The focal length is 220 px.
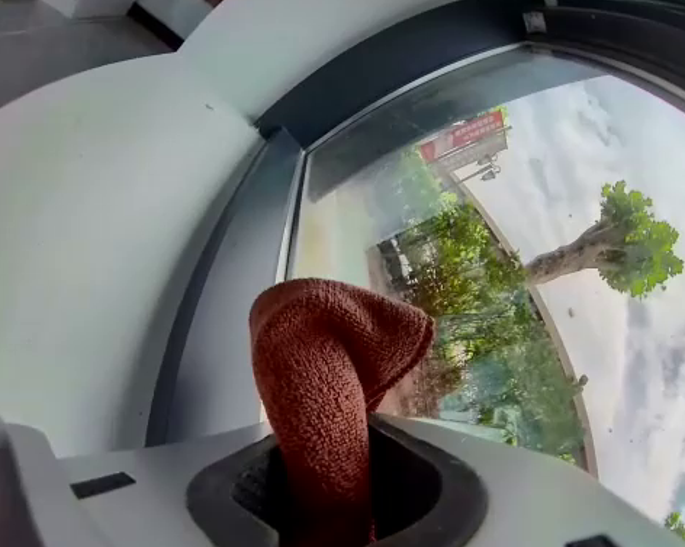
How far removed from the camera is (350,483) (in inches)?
2.13

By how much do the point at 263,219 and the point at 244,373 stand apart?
18.0 centimetres

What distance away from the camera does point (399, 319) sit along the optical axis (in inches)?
3.61

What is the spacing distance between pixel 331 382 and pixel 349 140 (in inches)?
20.57

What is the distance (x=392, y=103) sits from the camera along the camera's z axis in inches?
16.06

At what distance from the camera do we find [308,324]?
83 millimetres

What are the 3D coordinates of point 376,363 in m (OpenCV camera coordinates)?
(0.014, 0.037, 0.085)

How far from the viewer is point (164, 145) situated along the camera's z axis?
0.749 ft

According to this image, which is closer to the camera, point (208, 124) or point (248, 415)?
point (248, 415)

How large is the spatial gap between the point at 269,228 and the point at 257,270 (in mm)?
68

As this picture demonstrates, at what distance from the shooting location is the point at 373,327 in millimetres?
89

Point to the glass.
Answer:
(505,273)

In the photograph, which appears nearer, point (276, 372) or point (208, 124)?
point (276, 372)

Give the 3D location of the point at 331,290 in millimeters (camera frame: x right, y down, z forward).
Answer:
(-5, 7, 90)

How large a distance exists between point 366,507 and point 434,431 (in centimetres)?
3.8

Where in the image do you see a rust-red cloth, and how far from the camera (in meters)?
(324, 404), 0.068 meters

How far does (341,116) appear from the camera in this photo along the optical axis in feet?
1.42

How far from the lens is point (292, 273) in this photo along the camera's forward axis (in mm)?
246

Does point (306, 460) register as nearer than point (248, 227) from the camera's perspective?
Yes
